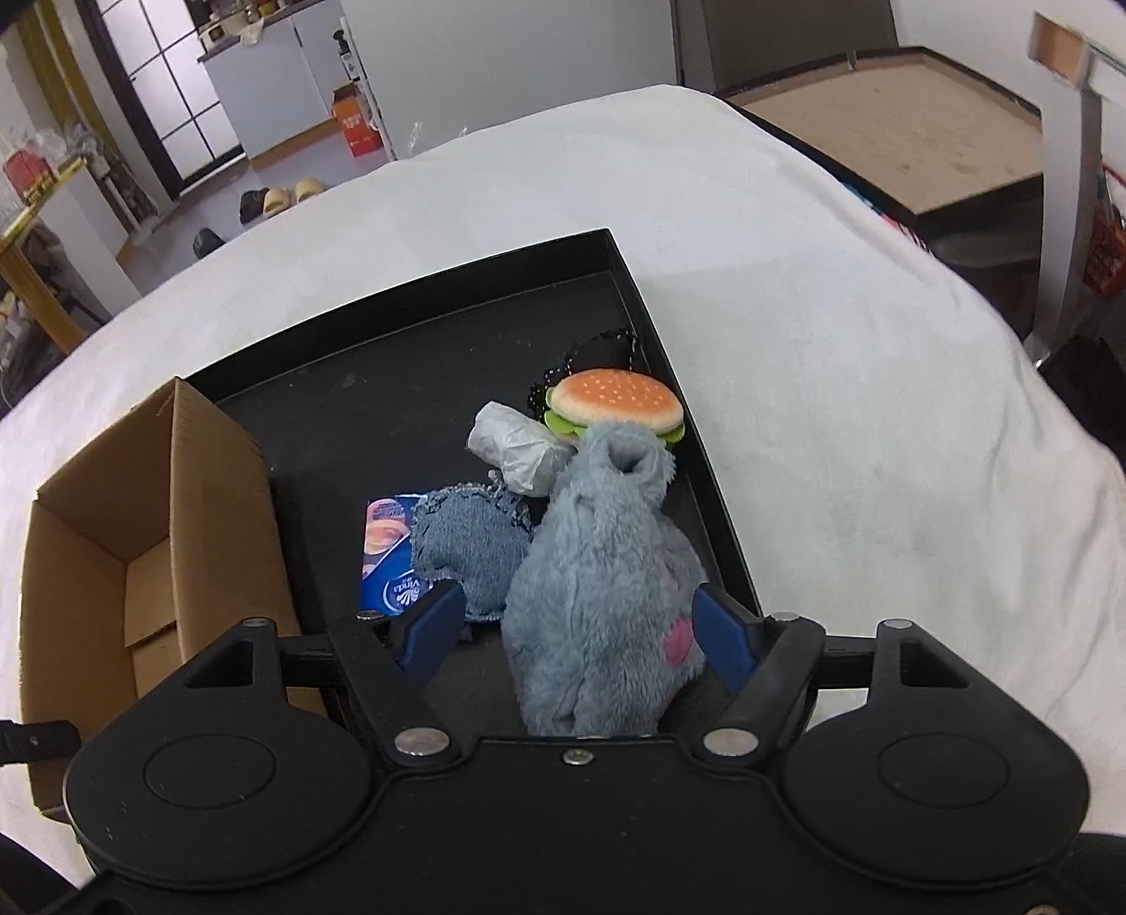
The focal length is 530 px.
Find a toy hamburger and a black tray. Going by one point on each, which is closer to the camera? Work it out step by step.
Toy hamburger: at (596, 395), depth ~ 18.6 cm
Black tray: at (361, 402), depth ~ 26.0 cm
Compare the depths: 18.6 < 26.0
Closer to the camera: toy hamburger
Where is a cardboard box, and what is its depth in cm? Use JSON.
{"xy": [350, 106], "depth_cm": 131.8}
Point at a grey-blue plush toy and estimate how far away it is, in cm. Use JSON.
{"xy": [596, 627], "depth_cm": 12.1}
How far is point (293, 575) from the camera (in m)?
0.214
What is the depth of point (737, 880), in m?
0.035
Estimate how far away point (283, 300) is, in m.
0.356
